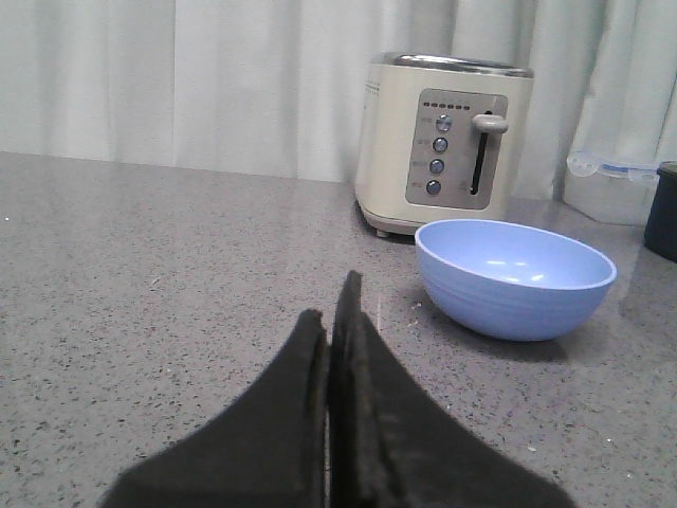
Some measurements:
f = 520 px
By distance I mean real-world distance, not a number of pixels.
Query: distance from pixel (239, 440) to pixel (552, 107)?
Result: 77.3cm
Query: distance from pixel (604, 339) to pixel (347, 62)?
Result: 51.0cm
Query: distance from pixel (34, 134) to pixel (293, 402)?
Result: 80.8cm
